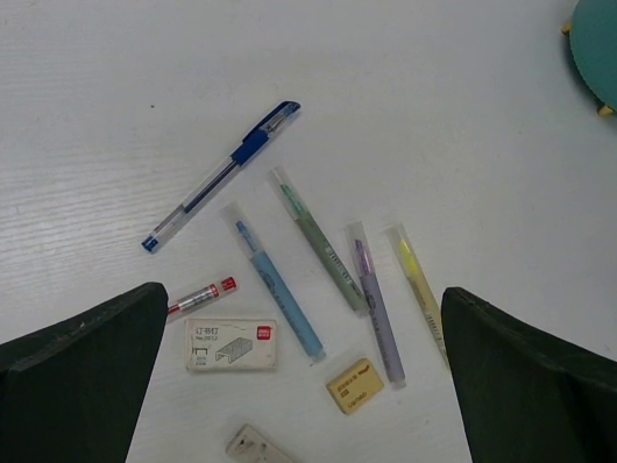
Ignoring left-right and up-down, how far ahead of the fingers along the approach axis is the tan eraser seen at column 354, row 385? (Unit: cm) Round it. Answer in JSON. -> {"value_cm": 3}
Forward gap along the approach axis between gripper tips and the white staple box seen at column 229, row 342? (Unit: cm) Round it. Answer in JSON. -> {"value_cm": 5}
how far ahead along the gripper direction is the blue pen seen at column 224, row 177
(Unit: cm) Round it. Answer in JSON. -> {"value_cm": 15}
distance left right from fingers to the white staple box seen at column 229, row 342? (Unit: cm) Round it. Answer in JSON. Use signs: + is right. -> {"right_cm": -5}
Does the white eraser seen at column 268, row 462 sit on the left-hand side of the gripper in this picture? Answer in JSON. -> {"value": true}
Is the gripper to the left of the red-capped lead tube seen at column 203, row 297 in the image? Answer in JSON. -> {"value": false}
